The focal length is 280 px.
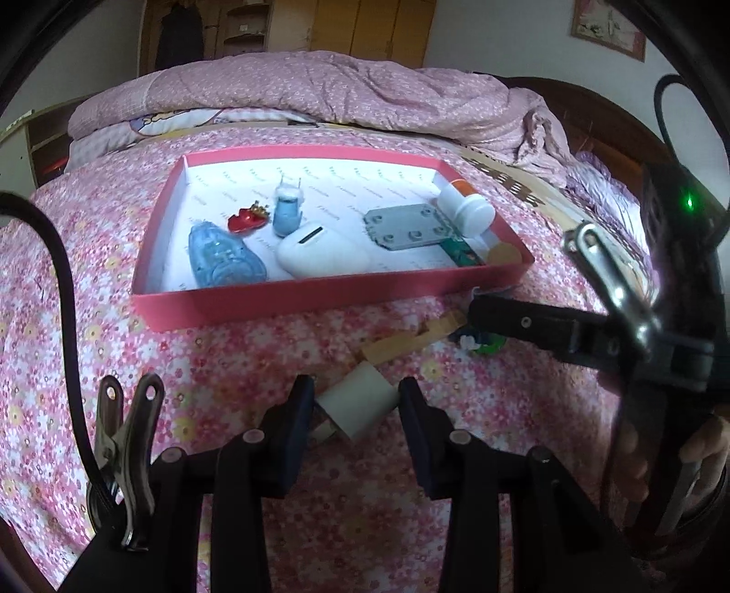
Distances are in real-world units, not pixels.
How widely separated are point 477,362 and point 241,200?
223 millimetres

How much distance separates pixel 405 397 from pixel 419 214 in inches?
6.83

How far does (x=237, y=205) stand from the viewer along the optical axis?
0.676 ft

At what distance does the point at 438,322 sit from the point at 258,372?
0.357 ft

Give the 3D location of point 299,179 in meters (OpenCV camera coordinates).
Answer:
(-0.053, -0.129, 0.248)

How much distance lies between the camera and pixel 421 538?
9.9 centimetres

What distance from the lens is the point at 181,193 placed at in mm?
198

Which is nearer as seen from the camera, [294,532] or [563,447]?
[294,532]

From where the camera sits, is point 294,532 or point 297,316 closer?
point 294,532

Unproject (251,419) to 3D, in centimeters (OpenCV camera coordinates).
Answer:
(-4.9, 5.1, 12.0)

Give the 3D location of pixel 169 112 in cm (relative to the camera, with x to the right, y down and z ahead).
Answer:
(-47.5, -51.7, 46.4)

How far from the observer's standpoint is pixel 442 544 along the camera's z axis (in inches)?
3.81

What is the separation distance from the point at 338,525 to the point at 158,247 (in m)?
0.191

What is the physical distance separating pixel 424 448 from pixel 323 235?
13.4cm

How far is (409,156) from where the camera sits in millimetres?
278

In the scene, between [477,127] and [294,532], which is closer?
[294,532]

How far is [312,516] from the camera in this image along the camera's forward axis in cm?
9.9

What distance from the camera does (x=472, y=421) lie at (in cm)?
14.2

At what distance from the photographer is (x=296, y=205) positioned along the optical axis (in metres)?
0.203

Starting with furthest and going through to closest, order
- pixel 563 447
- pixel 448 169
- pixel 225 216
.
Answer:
1. pixel 448 169
2. pixel 225 216
3. pixel 563 447

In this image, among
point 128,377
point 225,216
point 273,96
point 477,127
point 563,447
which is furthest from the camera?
point 477,127

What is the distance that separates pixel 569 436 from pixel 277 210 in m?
0.275

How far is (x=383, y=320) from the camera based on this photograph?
17.0 cm
